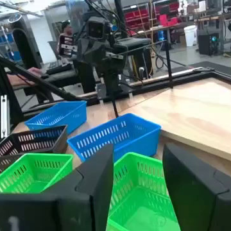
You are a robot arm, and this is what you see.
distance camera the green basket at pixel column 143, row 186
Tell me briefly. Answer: The depth is 310 millimeters.
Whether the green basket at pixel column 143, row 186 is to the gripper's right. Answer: yes
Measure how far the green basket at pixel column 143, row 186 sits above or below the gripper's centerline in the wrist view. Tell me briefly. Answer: Go 152 millimeters down.
